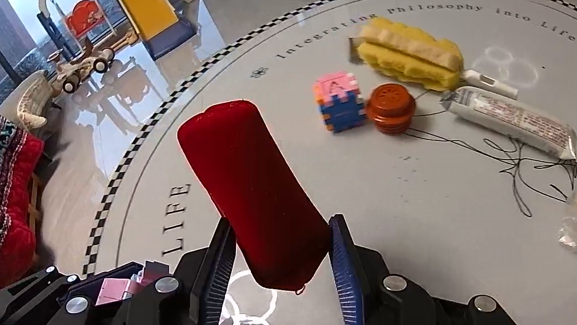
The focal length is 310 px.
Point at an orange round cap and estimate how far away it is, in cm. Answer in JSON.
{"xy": [392, 107], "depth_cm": 23.4}
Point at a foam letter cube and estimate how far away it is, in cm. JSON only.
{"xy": [339, 104], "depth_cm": 25.9}
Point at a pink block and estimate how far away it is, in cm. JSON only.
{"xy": [120, 284], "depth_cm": 12.0}
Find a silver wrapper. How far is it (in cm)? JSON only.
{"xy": [512, 118], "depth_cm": 19.1}
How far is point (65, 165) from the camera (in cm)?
134.7
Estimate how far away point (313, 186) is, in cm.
24.9
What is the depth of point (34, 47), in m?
2.47
